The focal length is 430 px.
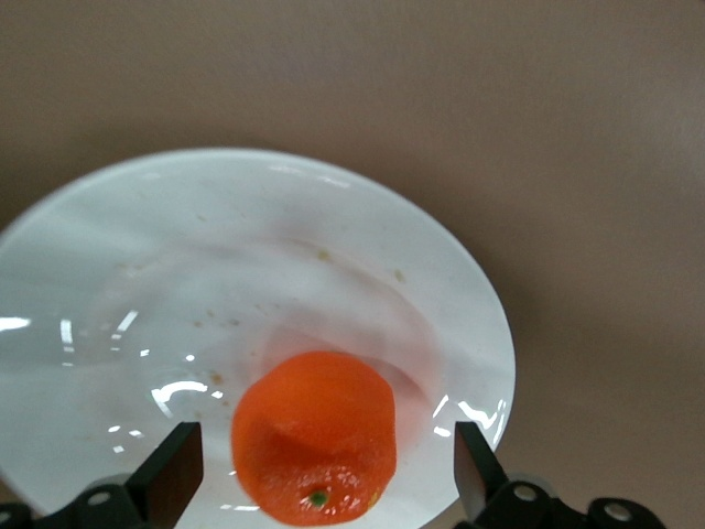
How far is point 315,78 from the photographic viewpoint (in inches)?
6.20

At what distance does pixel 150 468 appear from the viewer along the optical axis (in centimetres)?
11.8

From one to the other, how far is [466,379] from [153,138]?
17.8 cm

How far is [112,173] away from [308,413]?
113mm

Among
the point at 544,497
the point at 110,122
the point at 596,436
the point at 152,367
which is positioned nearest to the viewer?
the point at 544,497

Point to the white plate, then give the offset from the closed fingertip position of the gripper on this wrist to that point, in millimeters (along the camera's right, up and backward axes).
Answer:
(132, 254), offset (-78, 68, -4)

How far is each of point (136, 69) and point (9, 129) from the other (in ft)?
0.175

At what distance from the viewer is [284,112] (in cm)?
16.2

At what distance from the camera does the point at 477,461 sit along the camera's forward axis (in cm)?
12.1

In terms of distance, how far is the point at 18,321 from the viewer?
171 millimetres

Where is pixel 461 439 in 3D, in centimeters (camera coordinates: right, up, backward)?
(3.4, -5.5, -13.7)

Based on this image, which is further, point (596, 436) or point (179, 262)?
point (596, 436)

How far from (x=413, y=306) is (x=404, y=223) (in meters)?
0.044

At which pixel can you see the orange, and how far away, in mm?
(316, 435), 165 mm

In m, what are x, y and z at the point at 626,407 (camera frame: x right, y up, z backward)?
(0.160, -0.082, -0.251)

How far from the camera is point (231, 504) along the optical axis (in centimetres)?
23.8

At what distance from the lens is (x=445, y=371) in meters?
0.213

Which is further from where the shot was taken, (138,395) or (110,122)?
(138,395)

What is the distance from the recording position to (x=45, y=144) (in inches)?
6.28
